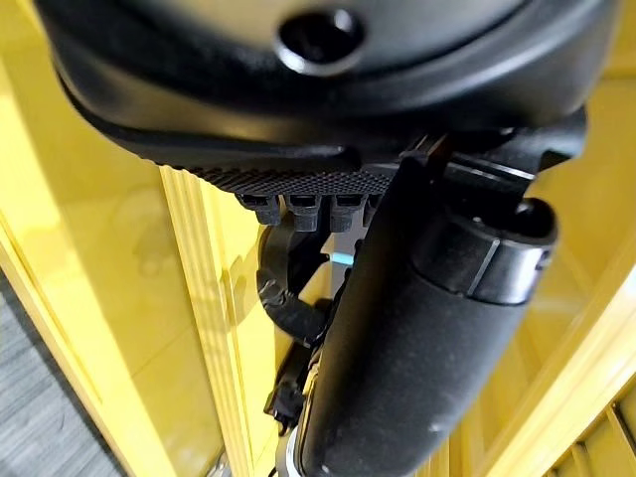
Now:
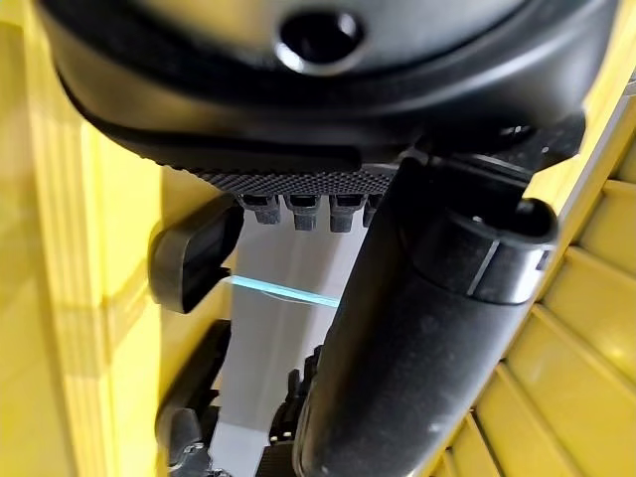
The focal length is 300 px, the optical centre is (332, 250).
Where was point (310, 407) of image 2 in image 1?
on the gripper
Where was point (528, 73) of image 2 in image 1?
on the gripper
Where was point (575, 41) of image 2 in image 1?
on the gripper
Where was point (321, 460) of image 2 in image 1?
on the gripper
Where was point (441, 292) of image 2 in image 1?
on the gripper
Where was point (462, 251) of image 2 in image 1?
on the gripper
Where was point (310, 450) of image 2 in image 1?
on the gripper
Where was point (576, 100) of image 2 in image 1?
on the gripper
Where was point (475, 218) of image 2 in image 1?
on the gripper
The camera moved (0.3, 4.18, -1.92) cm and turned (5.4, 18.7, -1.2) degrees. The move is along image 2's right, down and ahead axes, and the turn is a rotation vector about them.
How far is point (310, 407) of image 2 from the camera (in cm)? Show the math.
Match in image 1: it moves with the camera, so can't triangulate
Depth by eye: about 10.0 cm
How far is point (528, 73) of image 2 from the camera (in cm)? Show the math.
Match in image 1: it moves with the camera, so can't triangulate
Depth by eye: about 4.7 cm
